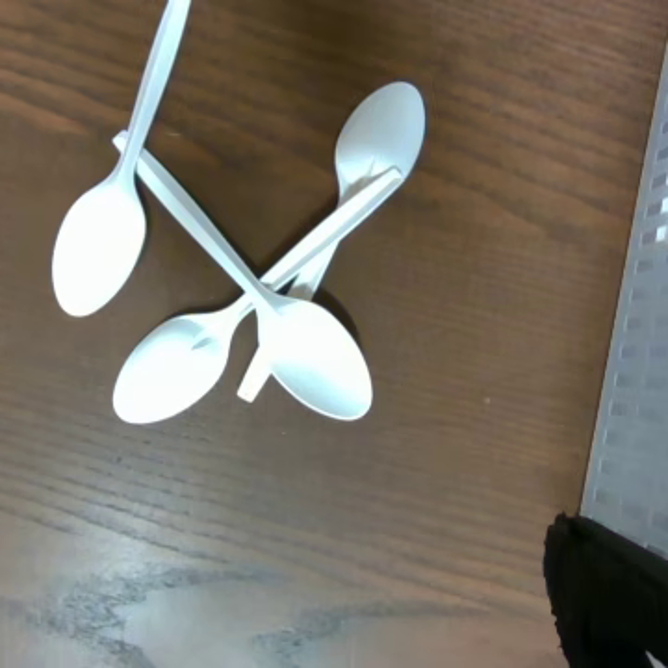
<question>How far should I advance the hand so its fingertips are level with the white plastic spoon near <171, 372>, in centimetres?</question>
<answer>16.6 cm</answer>
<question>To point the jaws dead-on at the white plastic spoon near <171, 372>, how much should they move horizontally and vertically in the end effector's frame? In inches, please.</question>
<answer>Left 1.5 in / down 2.5 in</answer>
